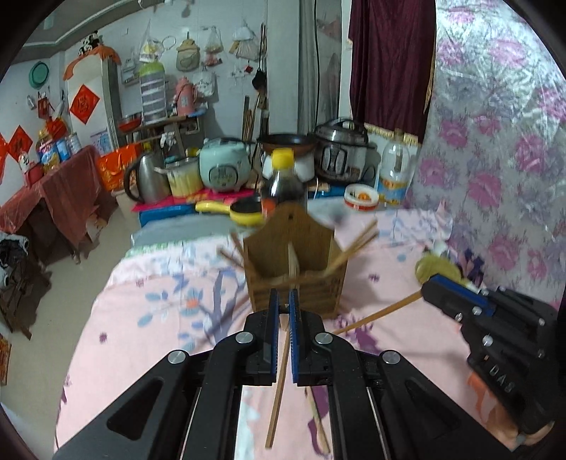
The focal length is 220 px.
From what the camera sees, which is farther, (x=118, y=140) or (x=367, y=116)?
(x=118, y=140)

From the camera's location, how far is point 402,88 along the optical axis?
58.4 cm

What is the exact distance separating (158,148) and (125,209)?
2.011 ft

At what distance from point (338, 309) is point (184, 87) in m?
2.002

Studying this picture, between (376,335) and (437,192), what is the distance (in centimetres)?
55.4

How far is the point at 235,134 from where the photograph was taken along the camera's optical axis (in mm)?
2115

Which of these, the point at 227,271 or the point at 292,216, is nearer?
the point at 292,216

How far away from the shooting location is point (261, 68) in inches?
65.05

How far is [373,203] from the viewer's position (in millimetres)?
645

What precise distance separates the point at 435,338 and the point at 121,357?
1.889 feet

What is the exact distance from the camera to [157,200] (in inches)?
33.19

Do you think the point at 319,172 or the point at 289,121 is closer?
the point at 319,172

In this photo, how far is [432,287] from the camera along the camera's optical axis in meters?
0.127

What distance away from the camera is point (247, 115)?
1977 mm

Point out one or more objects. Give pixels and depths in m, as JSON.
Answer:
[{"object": "pink deer-print tablecloth", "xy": [148, 318], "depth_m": 0.355}, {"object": "slatted wooden utensil holder", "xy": [297, 268], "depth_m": 0.303}]

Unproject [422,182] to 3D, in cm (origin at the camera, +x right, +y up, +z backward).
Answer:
(48.8, 20.5, -63.5)

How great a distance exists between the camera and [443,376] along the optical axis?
0.234 m

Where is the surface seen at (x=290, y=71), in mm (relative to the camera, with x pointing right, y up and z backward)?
(59, 1629, -1628)
